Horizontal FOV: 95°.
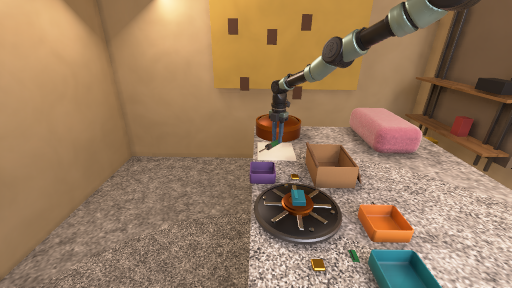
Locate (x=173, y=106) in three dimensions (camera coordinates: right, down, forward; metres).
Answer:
(-0.861, -0.391, 2.449)

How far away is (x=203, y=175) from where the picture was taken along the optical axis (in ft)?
7.681

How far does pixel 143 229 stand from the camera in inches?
66.12

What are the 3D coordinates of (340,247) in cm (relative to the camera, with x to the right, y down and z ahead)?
(22.8, 27.9, 63.3)

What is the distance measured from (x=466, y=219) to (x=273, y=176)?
0.624 m

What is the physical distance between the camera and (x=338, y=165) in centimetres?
102.8

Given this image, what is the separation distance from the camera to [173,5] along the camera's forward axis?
6.790 ft

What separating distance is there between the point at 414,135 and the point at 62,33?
2357 mm

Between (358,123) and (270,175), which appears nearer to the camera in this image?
(270,175)

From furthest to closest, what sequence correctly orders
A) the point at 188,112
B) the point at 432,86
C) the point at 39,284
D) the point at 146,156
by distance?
the point at 146,156
the point at 188,112
the point at 432,86
the point at 39,284

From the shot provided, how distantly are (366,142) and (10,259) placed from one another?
83.84 inches

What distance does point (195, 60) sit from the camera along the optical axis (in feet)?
7.410

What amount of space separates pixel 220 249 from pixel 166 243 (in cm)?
36.9

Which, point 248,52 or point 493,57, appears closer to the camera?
point 493,57

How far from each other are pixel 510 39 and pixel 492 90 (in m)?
0.350

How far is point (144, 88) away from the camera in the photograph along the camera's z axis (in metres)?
2.374

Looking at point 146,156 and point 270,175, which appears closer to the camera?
point 270,175

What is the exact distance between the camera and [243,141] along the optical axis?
102.67 inches

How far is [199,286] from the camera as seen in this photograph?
1302 millimetres

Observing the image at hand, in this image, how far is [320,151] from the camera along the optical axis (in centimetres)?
103.4

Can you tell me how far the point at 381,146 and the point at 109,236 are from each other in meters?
1.793

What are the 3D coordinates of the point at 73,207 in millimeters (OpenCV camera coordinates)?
(-1428, 497, 1837)

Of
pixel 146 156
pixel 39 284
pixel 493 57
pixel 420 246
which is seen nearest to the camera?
pixel 420 246
